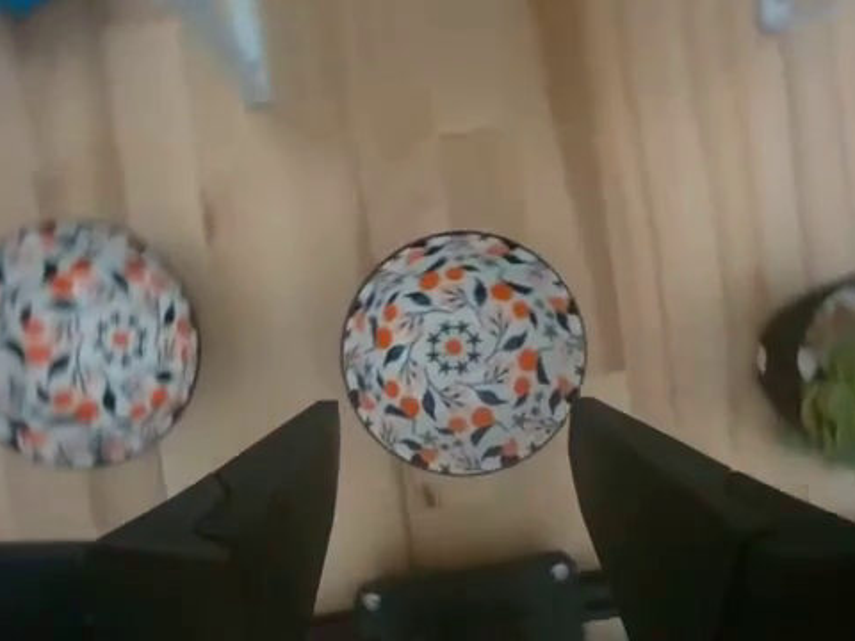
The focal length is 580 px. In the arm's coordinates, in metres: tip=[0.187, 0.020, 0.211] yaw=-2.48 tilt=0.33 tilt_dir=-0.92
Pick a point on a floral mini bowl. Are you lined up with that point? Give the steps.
Floral mini bowl: pixel (462, 349)
Where the gripper would land: (423, 345)
Gap right in the picture ≈ 0.022 m
Gap up in the picture ≈ -0.003 m
Picture right, in the arm's axes = (cos(yaw), sin(yaw)) = (cos(-2.48), sin(-2.48)) = (-0.789, -0.614)
Picture up, in the arm's axes = (-sin(yaw), cos(yaw)) = (0.614, -0.789)
Move = gap right × picture right + gap up × picture up = 0.022 × (-0.789, -0.614) + (-0.003) × (0.614, -0.789) = (-0.019, -0.011) m
New position = tip + move = (0.187, 0.020) + (-0.019, -0.011) = (0.168, 0.009) m
Distance to move = √((-0.019)² + (-0.011)²) = 0.022 m
Lined up (within 0.02 m)? 0.022 ≥ 0.02, so no
